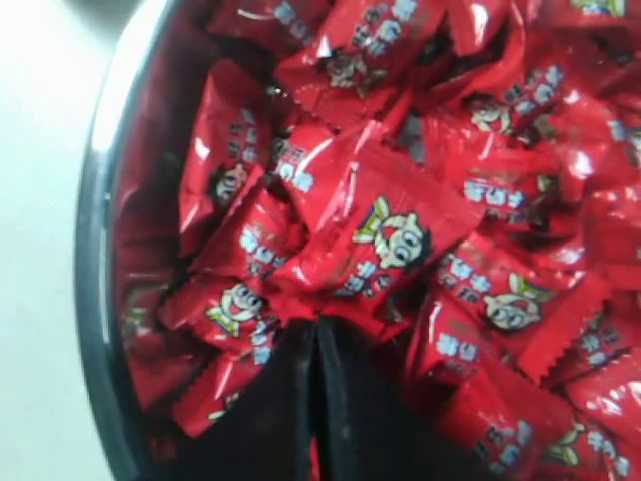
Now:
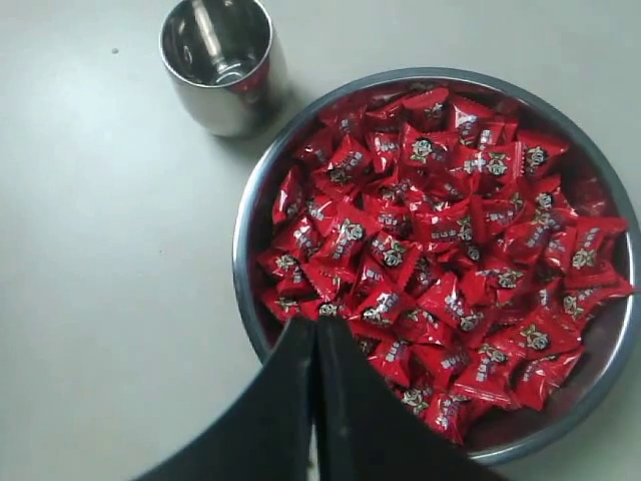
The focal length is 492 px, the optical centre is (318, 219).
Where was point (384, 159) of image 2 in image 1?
[481, 13]
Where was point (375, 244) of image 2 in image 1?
[460, 272]
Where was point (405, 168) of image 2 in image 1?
[547, 38]
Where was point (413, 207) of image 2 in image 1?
[578, 164]
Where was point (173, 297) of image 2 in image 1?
[27, 362]
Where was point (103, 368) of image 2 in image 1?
out of view
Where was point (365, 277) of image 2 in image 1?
[433, 349]
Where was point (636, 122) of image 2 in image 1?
out of view
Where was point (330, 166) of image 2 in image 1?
[323, 49]
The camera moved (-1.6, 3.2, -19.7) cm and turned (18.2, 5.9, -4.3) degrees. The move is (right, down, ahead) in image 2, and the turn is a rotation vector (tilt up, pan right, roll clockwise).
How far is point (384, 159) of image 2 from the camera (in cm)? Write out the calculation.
In image 1: (481, 13)
Lens distortion: small
With the camera's turn undone = (481, 13) rotated by (-18.2, -5.9, 4.3) degrees = (425, 193)
Parallax in x = 425 - 384 = 41 px
Pixels from centre = 425 - 318 = 107 px
Depth = (focal length * move right - pixels from centre * move ahead) / parallax = (492 * (-1.6) - 107 * (-19.7)) / 41 = (-787.2 - (-2107.9)) / 41 = 1320.7 / 41 = 32.2 cm
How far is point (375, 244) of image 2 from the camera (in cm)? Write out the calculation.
In image 1: (460, 272)
Lens distortion: small
With the camera's turn undone = (460, 272) rotated by (-18.2, -5.9, 4.3) degrees = (406, 448)
Parallax in y = 448 - 244 = 204 px
Pixels from centre = 448 - 219 = 229 px
Depth = (focal length * move down - pixels from centre * move ahead) / parallax = (492 * 3.2 - 229 * (-19.7)) / 204 = (1574.4 - (-4511.3)) / 204 = 6085.7 / 204 = 29.8 cm
